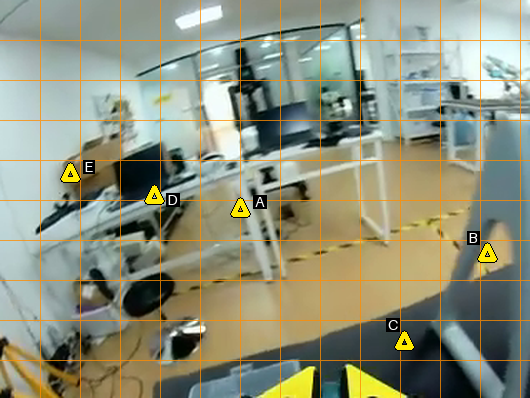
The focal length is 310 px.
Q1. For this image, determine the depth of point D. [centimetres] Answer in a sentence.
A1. The depth is 164 cm.

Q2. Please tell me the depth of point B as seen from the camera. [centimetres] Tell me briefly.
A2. Depth: 148 cm.

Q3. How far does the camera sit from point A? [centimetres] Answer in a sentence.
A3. Its depth is about 314 cm.

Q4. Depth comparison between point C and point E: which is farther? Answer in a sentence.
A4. Point E sits farther back.

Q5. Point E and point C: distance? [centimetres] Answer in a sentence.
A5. It's about 300 cm.

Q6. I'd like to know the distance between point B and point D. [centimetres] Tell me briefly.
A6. About 200 cm, straight-line.

